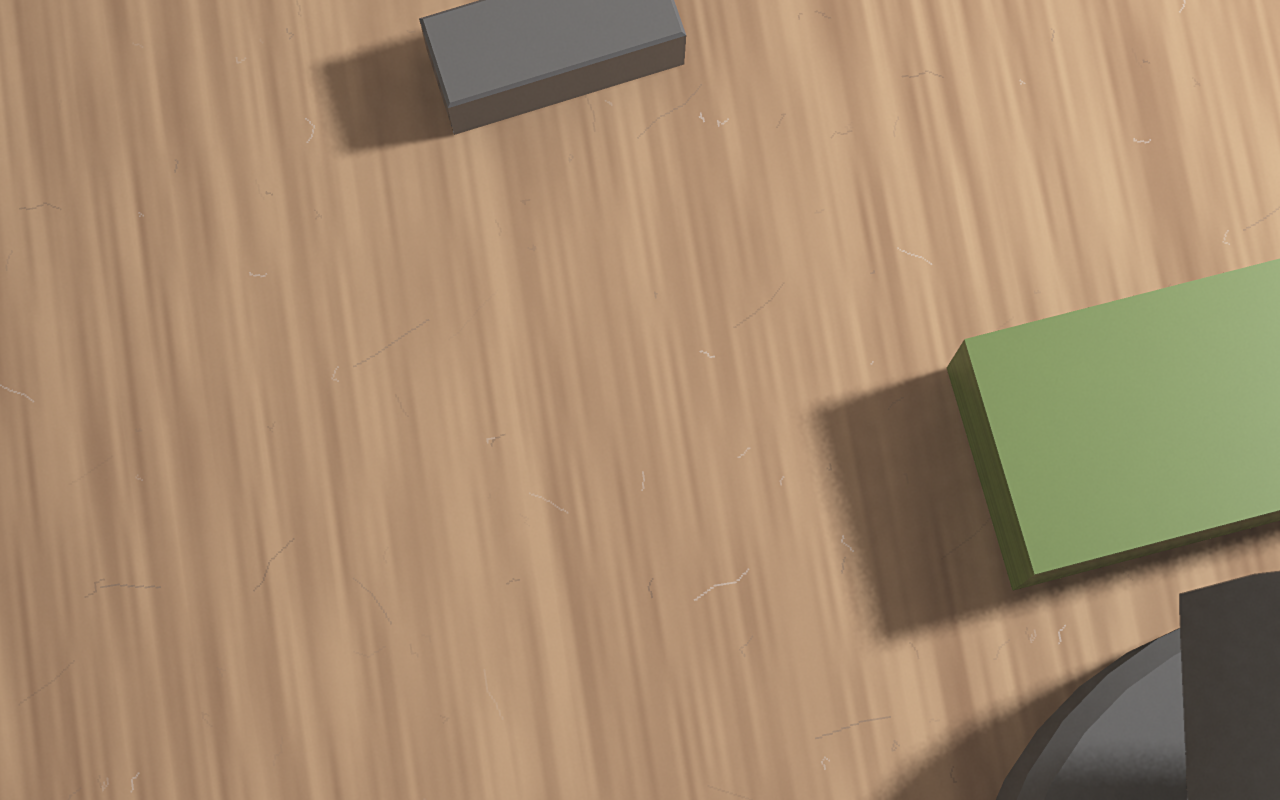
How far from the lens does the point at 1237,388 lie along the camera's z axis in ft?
1.454

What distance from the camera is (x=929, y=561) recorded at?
46.2 centimetres

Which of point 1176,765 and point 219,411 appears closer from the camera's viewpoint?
point 1176,765

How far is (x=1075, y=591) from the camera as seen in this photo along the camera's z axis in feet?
1.511

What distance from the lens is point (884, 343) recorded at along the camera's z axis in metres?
0.471

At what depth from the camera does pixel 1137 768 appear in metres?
0.419

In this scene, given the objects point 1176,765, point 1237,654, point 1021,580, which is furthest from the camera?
point 1021,580

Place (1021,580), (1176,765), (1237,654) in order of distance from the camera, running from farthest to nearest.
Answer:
(1021,580) > (1176,765) > (1237,654)

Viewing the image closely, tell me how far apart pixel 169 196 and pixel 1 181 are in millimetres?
35

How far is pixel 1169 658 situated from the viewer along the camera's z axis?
42.3 cm

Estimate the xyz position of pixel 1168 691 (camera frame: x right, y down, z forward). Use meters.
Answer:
(0.098, 0.054, 0.422)

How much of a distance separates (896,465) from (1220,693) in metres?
0.149

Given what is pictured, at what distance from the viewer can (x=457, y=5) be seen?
48.6 cm

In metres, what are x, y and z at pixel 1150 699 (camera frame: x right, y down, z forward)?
(0.094, 0.055, 0.421)

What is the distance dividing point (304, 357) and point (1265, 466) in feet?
0.635

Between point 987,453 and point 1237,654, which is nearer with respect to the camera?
point 1237,654

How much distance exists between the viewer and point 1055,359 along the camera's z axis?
17.48 inches

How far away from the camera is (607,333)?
0.471m

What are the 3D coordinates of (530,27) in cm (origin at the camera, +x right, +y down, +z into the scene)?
(-2.2, -7.6, 46.5)

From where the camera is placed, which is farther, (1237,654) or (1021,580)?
(1021,580)

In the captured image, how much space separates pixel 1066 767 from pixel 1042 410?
6.9 centimetres

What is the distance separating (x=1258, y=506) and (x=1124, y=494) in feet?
0.085

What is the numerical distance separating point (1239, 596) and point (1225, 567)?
0.486 ft
